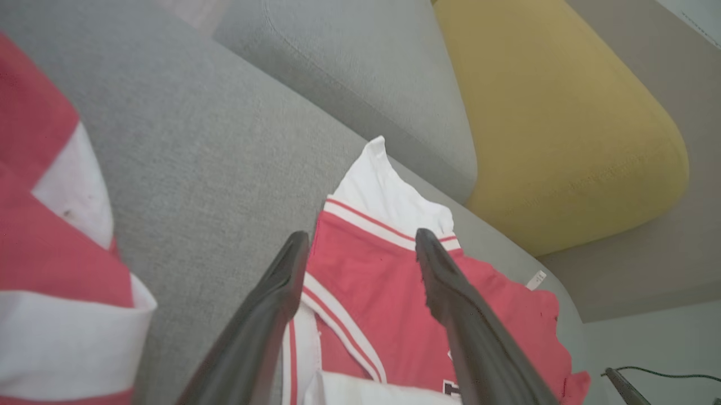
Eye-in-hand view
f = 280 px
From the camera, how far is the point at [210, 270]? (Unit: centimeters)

The point at [210, 270] sits about 14.4 cm away.

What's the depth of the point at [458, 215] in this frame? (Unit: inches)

15.0 in or so.

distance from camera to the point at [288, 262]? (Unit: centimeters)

The camera is 8.7 cm from the point at [288, 262].

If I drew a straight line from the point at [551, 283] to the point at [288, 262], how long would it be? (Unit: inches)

Best guess: 25.0 in.

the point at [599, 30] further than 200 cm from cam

No.

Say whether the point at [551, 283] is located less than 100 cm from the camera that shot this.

Yes.

